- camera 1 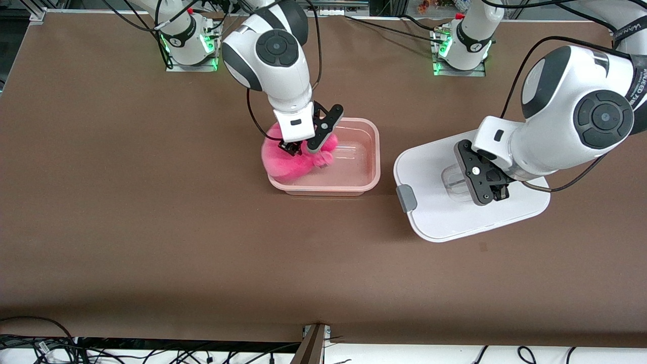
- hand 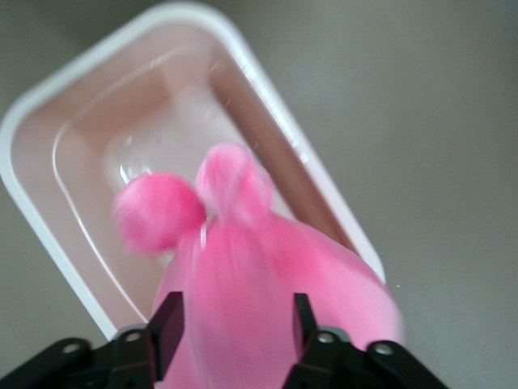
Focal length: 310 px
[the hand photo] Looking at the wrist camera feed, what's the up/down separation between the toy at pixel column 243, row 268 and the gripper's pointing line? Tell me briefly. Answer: Move 1 centimeter up.
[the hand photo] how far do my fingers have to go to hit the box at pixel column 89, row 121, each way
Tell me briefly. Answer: Move the gripper 18 centimeters left, 12 centimeters up and 21 centimeters forward.
